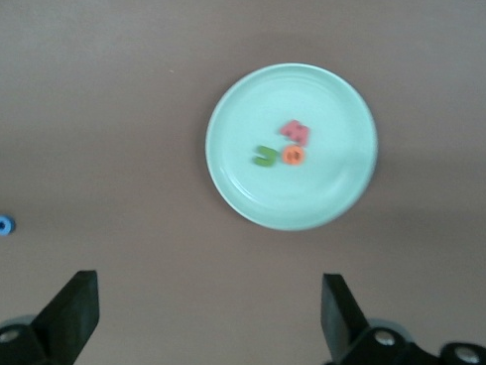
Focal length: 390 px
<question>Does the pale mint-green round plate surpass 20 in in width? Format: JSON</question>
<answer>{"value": false}</answer>
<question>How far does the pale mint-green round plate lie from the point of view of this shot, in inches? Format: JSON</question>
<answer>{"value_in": 18.9}</answer>
